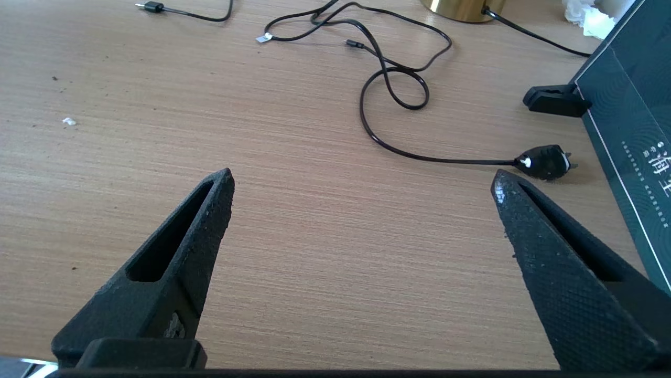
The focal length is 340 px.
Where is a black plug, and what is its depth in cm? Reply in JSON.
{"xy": [543, 163], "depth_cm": 29.1}
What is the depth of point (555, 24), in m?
0.45
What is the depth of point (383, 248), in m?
0.26
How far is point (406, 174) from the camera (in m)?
0.30
